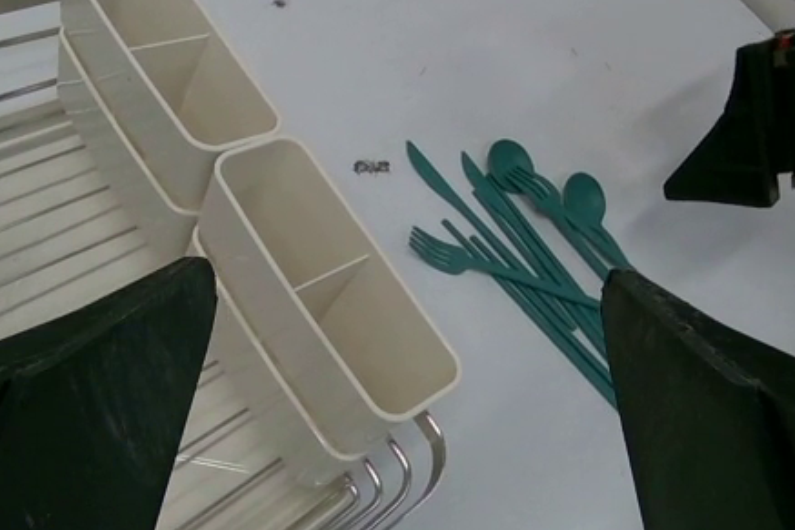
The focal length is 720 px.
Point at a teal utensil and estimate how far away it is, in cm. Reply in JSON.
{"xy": [584, 197], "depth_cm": 58.0}
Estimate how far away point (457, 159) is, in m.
0.568
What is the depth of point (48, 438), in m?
0.088
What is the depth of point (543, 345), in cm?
50.5
